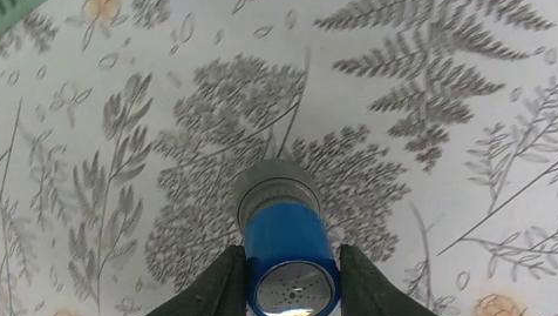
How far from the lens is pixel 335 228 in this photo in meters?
0.200

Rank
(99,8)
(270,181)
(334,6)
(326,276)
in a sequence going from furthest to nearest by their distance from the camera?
(99,8), (334,6), (270,181), (326,276)

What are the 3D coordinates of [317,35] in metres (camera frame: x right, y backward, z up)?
(0.015, -0.198, 0.046)

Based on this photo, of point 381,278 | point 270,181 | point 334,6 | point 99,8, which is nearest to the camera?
point 381,278

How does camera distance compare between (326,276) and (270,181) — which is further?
(270,181)

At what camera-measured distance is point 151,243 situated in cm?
22.2

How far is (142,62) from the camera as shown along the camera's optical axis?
0.218m

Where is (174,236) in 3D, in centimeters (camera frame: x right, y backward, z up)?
(-4.5, -21.9, -3.4)

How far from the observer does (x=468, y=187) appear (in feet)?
0.611

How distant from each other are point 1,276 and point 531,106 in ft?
0.807

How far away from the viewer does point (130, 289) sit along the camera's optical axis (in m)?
0.227

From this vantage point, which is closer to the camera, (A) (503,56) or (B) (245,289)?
(B) (245,289)

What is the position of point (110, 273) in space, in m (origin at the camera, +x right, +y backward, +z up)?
(-0.076, -0.229, -0.052)

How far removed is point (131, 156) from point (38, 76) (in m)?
0.057

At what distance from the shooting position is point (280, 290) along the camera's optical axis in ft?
0.429

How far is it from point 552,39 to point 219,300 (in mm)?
149

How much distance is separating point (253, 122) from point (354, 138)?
0.041 metres

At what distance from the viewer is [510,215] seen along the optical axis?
7.19 inches

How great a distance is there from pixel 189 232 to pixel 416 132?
0.337ft

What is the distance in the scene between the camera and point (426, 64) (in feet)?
0.617

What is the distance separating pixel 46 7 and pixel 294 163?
0.425ft

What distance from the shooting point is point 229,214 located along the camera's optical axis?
21.2 centimetres

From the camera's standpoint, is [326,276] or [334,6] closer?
[326,276]
